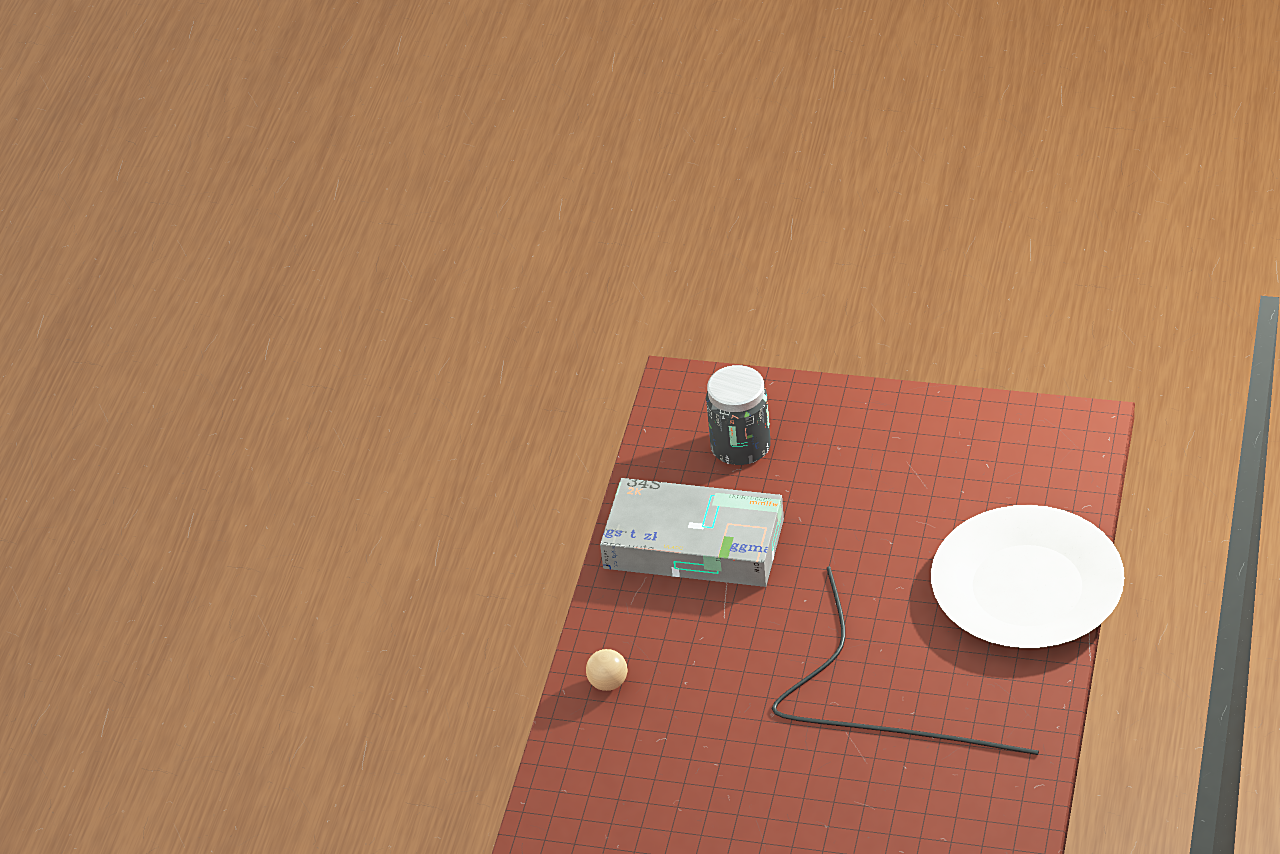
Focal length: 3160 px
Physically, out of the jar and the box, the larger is the box.
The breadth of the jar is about 0.2 feet.
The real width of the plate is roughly 0.7 feet.
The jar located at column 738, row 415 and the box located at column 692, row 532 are 0.5 feet apart.
